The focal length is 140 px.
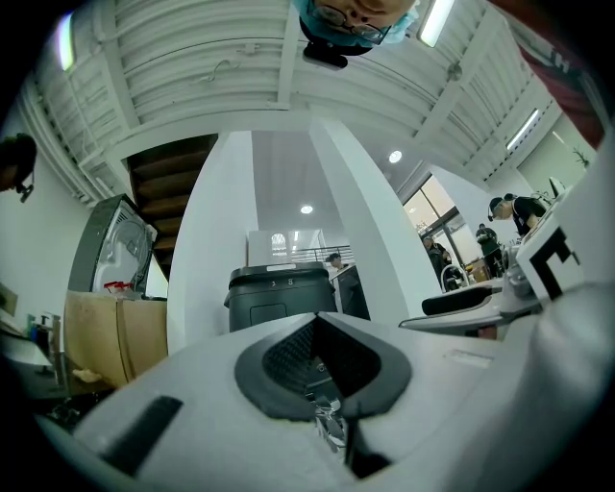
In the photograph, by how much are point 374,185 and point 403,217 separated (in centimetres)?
19.7

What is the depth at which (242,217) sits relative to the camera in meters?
1.465

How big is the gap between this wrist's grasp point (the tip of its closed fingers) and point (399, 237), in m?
0.517

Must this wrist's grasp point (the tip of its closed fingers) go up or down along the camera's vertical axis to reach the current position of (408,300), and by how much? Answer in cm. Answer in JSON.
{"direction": "down", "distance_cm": 12.5}

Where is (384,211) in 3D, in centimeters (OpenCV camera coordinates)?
(30.1, -13.4, 55.4)

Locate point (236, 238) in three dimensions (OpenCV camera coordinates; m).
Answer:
(-0.689, -0.052, 1.258)

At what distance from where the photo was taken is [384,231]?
1.668ft

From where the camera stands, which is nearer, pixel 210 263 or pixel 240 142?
pixel 210 263

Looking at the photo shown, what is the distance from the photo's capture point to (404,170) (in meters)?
3.467

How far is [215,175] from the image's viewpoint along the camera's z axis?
774mm

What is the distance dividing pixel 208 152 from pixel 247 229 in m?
1.008

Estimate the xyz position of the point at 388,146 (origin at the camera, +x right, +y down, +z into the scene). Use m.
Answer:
(0.914, -1.162, 1.414)

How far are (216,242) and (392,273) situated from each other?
933 mm

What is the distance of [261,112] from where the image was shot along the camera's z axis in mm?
1000

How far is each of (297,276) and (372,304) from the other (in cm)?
35.7

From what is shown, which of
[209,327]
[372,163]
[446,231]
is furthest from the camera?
[446,231]

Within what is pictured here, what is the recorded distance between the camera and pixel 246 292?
0.606 metres

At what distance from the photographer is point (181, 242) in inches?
21.63

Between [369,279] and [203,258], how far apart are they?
0.790m

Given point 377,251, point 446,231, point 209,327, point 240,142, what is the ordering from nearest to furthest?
point 377,251
point 209,327
point 240,142
point 446,231

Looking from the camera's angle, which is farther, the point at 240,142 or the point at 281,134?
the point at 281,134

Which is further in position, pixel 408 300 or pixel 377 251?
pixel 377 251

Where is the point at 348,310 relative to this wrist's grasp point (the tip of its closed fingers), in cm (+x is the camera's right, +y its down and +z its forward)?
(24.2, 39.8, 81.2)

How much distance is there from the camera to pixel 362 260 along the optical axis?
2.098ft

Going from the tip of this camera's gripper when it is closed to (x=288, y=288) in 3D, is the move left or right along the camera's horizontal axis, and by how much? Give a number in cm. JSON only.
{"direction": "left", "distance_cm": 11.2}

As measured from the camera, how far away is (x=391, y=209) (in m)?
0.569

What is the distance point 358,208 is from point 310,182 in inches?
147.95
